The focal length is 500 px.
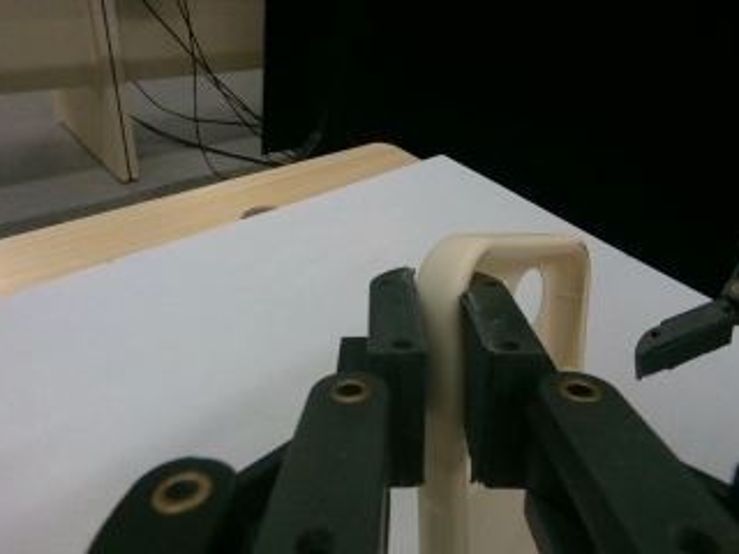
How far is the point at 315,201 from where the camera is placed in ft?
1.61

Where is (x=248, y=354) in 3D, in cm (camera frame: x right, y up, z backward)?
(-7.9, -5.0, -33.0)

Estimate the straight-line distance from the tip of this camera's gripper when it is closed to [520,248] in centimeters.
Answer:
3.5

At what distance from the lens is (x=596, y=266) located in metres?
0.47

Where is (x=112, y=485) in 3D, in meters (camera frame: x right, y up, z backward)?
(-0.127, -0.104, -0.253)

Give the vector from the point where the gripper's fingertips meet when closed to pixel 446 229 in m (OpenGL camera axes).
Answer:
(0.061, 0.054, -0.371)

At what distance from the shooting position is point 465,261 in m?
0.10

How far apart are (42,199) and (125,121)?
13.48 inches

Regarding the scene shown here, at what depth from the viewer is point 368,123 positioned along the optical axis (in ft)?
4.78

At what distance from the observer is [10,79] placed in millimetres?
1348

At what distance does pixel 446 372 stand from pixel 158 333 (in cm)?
28.5

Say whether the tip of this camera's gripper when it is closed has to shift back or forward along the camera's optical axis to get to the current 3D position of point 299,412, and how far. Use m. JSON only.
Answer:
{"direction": "forward", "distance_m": 0.188}

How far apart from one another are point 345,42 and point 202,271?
3.713 feet

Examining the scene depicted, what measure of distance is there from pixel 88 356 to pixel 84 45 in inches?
56.36

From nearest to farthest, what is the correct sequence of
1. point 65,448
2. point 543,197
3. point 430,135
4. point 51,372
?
1. point 65,448
2. point 51,372
3. point 543,197
4. point 430,135

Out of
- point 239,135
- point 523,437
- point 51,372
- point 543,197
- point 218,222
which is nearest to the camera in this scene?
point 523,437

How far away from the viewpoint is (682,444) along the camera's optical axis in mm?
320

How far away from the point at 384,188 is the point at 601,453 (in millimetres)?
486

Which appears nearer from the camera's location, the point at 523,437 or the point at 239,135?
the point at 523,437

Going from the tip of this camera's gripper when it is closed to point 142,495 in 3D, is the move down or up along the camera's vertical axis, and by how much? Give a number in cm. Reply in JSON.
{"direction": "down", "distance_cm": 1.7}

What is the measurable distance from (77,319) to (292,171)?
302 millimetres

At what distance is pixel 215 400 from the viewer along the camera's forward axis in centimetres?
29.9

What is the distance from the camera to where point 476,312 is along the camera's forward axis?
89 millimetres

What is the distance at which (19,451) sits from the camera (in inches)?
10.24

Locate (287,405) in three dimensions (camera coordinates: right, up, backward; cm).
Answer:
(-4.9, -7.7, -30.4)

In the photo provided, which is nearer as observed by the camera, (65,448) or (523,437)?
(523,437)

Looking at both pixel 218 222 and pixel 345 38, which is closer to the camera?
pixel 218 222
